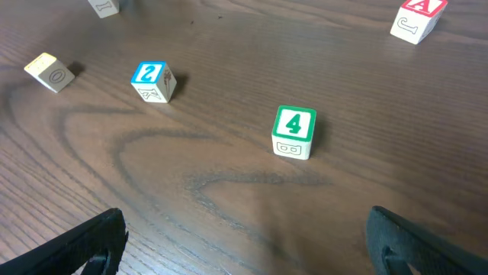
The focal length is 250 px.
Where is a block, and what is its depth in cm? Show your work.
Location: (293, 127)
Edge pixels: (288, 157), (297, 107)
Size in the image = √((297 - 288)² + (157 - 107)²) = 51 px
True size ≈ 4.1 cm
Distance from the camera = focal length · true size / size in the image = 250 · 4.1 / 51 = 20.1 cm
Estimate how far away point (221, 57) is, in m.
0.282
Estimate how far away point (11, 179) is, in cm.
24.5
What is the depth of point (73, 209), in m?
0.216
